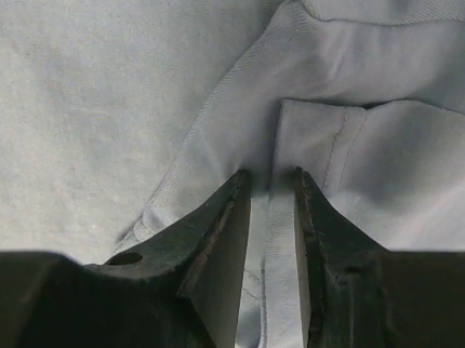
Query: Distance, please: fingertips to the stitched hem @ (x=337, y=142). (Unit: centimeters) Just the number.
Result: 2.9
